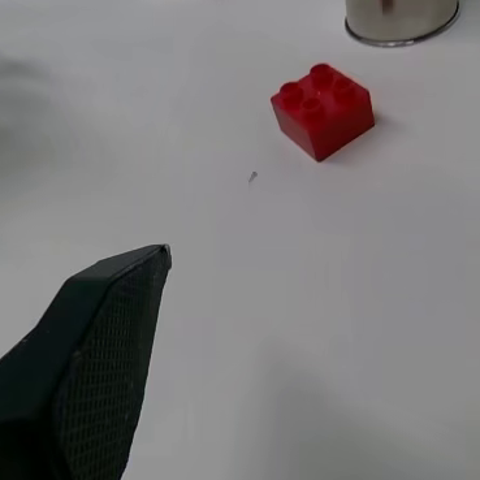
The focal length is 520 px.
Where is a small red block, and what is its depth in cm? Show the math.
Location: (323, 109)
Edges: (287, 133), (359, 86)
Size in pixels = √((359 − 287)² + (133 − 86)²) = 86 px
True size ≈ 3.6 cm
Depth = focal length × true size ÷ size in pixels = 520 × 3.6 ÷ 86 = 21.8 cm
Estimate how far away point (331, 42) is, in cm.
27.0
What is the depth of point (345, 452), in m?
0.123
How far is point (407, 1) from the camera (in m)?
0.241
